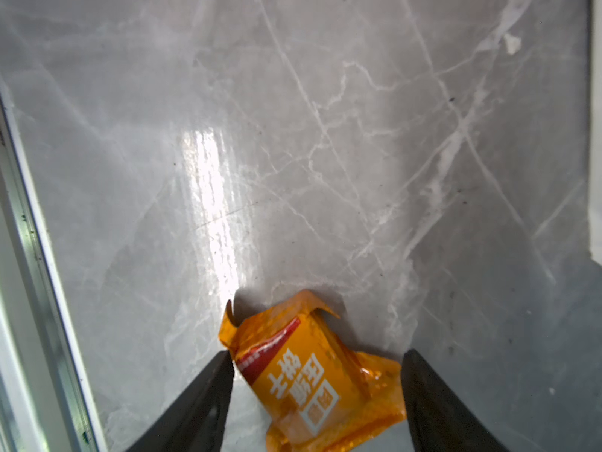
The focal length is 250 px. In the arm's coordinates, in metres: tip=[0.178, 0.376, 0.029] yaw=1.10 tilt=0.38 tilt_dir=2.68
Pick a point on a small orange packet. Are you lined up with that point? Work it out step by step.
Small orange packet: at (316, 376)
Going straight down, the gripper lands at: (313, 364)
Offset right in the picture ≈ 0.001 m
Offset up in the picture ≈ 0.000 m
Picture right, in the arm's axes = (cos(yaw), sin(yaw)) = (cos(1.10), sin(1.10)) = (0.454, 0.891)
Picture up, in the arm's axes = (-sin(yaw), cos(yaw)) = (-0.891, 0.454)
Move = offset right * picture right + offset up * picture up = 0.001 * (0.454, 0.891) + 0.000 * (-0.891, 0.454) = (0.000, 0.001) m
New position = tip + move = (0.178, 0.376) + (0.000, 0.001) = (0.178, 0.377) m
Distance to move = sqrt(0.000^2 + 0.001^2) = 0.001 m
Lined up (within 0.02 m)? 0.001 < 0.02, so yes
